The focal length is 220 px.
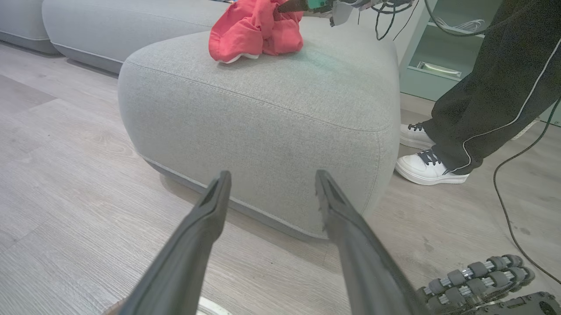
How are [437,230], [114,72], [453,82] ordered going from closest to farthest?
[437,230] → [114,72] → [453,82]

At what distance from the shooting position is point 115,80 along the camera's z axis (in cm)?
107.3

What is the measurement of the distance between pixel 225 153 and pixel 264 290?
290 mm

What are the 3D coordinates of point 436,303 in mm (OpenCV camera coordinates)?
(254, 248, 329)

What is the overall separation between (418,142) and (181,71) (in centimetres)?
92.1

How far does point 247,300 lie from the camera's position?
0.413 meters

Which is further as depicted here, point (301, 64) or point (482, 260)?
point (482, 260)

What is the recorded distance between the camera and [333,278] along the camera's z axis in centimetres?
46.5

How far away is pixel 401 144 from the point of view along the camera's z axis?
3.047 ft

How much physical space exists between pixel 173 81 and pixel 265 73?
15.9 centimetres

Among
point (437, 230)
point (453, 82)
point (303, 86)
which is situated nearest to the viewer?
point (303, 86)

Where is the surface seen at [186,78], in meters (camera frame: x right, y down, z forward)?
(-0.155, -0.122, 0.362)

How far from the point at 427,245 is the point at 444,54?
1.353 metres

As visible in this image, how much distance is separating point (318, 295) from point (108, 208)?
1.764ft

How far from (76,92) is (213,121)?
102.3cm

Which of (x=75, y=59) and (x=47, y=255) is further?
(x=75, y=59)

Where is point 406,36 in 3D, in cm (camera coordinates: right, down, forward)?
(81.4, -73.2, 133.7)

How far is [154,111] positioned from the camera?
401mm

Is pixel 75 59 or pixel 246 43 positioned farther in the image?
pixel 75 59

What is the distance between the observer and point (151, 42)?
863 millimetres

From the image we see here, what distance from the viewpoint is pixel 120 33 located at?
2.956ft

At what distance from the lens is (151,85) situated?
38.4cm

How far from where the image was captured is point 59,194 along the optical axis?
0.533m
